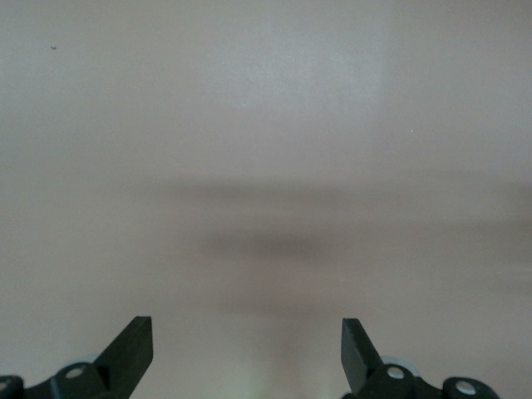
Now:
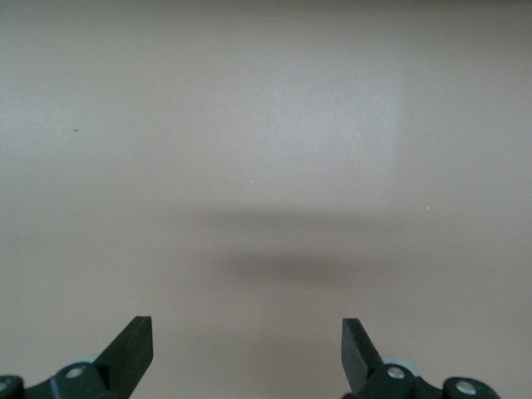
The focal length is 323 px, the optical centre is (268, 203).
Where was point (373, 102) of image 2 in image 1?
[365, 21]
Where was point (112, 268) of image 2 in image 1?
[102, 195]
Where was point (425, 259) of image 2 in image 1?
[407, 179]
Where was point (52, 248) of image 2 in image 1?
[37, 176]
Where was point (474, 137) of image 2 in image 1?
[459, 59]
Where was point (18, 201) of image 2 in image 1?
out of view
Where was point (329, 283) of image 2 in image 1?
[318, 204]
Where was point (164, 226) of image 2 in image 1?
[154, 151]
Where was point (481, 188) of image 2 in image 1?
[463, 110]
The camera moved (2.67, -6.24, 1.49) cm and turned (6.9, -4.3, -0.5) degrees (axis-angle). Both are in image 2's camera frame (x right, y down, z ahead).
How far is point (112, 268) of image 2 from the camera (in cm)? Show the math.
In image 1: (102, 195)
Lens distortion: small
Corrected for the turn = (102, 195) rotated by (-6.9, 4.3, 0.5) degrees = (131, 232)
Shift in y = 232 - 268 = -36 px
Pixels from centre = 232 - 203 = 29 px
Depth = (focal length × move down - pixels from centre × move ahead) / shift = (323 × (-6.24) - 29 × 1.49) / (-36) = (-2015.52 - 43.21) / (-36) = -2058.73 / (-36) = 57.2 cm
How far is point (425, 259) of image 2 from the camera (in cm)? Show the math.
In image 1: (407, 179)
Lens distortion: small
Corrected for the turn = (407, 179) rotated by (-6.9, 4.3, 0.5) degrees = (437, 219)
Shift in y = 219 - 259 = -40 px
Pixels from centre = 219 - 203 = 16 px
Depth = (focal length × move down - pixels from centre × move ahead) / shift = (323 × (-6.24) - 16 × 1.49) / (-40) = (-2015.52 - 23.84) / (-40) = -2039.36 / (-40) = 51.0 cm
